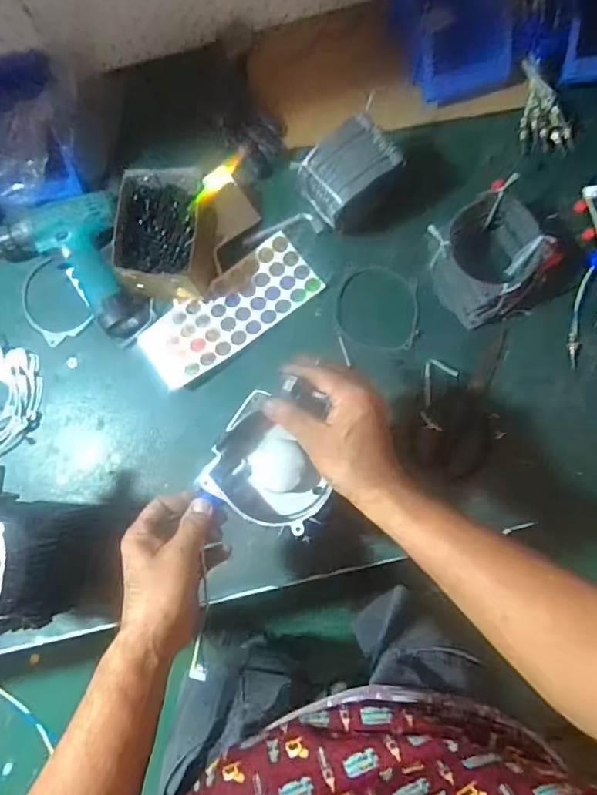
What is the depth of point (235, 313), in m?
0.711
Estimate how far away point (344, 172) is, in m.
0.621
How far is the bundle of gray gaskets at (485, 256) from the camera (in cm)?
66.6
